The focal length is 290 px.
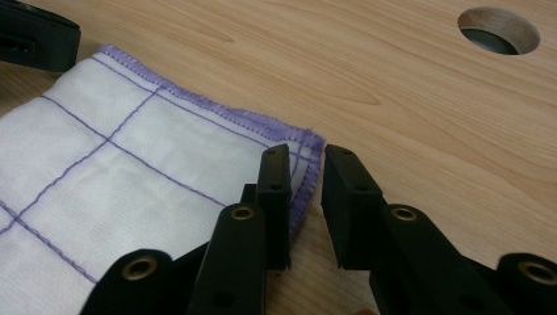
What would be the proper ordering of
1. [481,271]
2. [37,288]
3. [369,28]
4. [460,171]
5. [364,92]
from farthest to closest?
[369,28], [364,92], [460,171], [37,288], [481,271]

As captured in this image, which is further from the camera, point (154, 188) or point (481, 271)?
point (154, 188)

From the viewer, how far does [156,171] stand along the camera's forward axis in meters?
0.13

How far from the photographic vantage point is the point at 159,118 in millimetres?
144

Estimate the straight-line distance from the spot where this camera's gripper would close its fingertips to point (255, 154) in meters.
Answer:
0.02

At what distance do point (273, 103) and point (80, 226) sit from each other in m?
0.11

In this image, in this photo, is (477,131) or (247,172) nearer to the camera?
(247,172)

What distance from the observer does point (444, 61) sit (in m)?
0.17

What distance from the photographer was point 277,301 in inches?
4.20

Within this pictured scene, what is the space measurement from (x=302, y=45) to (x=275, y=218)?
0.14 m

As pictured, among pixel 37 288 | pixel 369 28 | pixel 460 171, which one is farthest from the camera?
pixel 369 28

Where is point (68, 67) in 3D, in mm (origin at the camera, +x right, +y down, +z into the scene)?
(-111, -48, 151)

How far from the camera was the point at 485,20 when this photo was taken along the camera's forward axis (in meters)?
0.20

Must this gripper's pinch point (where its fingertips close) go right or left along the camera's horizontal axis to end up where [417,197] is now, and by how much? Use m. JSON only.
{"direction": "right", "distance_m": 0.054}

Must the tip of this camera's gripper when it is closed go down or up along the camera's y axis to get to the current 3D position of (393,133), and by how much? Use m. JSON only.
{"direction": "up", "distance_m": 0.019}

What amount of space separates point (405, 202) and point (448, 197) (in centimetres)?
2.0

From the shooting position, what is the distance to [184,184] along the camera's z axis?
12.6 cm

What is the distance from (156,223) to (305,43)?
13.6cm

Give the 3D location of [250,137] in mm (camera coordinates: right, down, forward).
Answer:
(-13, -9, 130)

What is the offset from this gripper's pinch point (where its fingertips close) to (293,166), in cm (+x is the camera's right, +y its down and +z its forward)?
(-0.2, -0.3, 0.6)

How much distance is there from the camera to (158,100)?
0.15 m

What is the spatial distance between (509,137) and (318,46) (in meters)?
0.12

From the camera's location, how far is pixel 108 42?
0.18 meters

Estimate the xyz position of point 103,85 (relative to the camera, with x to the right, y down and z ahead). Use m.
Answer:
(-0.093, -0.038, 0.151)

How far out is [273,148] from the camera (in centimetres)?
9.8
